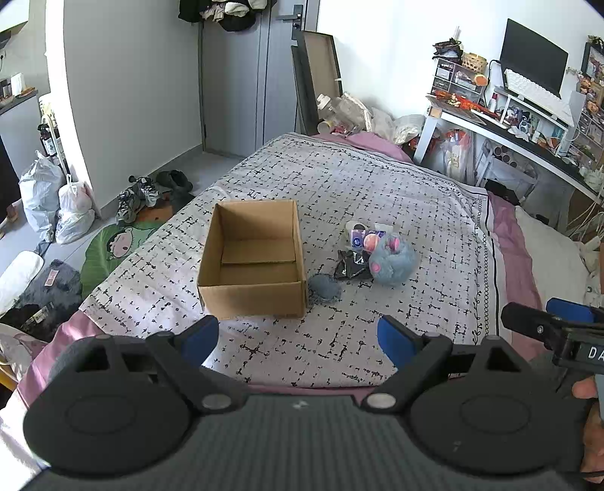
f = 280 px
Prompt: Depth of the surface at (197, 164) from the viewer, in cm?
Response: 171 cm

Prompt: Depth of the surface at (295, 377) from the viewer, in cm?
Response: 36 cm

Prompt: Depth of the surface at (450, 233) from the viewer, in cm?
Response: 62 cm

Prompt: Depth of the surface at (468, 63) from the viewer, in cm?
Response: 80 cm

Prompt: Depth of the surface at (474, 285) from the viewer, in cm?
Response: 51 cm

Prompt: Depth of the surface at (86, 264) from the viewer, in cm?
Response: 102 cm

